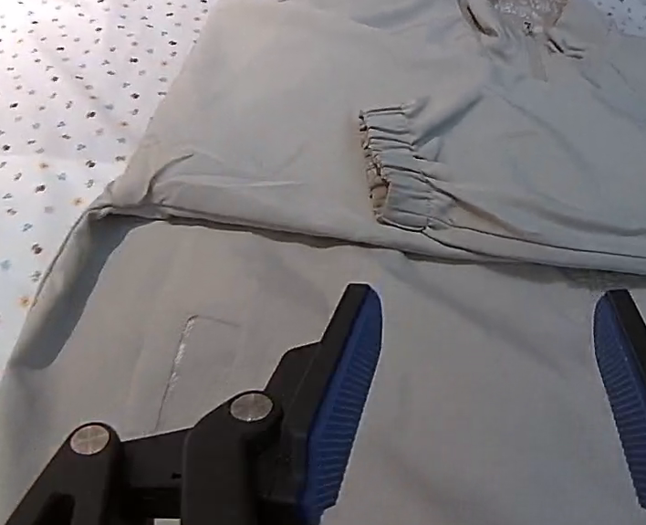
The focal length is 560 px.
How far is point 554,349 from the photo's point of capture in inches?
11.89

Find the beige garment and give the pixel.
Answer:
(486, 454)

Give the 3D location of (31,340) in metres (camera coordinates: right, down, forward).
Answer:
(-0.153, 0.045, 0.261)

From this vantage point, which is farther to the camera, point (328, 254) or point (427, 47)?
point (427, 47)

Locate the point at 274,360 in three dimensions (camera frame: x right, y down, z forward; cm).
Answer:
(-2.5, 4.8, 27.6)

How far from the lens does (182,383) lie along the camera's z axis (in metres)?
0.27

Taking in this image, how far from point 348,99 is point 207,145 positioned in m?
0.12

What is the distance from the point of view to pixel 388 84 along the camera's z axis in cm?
43.3

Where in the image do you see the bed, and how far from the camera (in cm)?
[30,52], 43.8 cm

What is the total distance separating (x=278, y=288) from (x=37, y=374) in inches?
5.55

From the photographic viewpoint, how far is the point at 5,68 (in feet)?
1.40

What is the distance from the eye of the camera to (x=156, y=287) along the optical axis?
306 mm

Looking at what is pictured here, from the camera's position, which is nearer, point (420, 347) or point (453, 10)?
point (420, 347)

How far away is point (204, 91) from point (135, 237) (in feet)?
0.46

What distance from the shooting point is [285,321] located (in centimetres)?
29.0

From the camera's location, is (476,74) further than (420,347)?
Yes

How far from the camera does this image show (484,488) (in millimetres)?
250

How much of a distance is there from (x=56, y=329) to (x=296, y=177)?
0.18 metres

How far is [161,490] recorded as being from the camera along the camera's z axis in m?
0.07
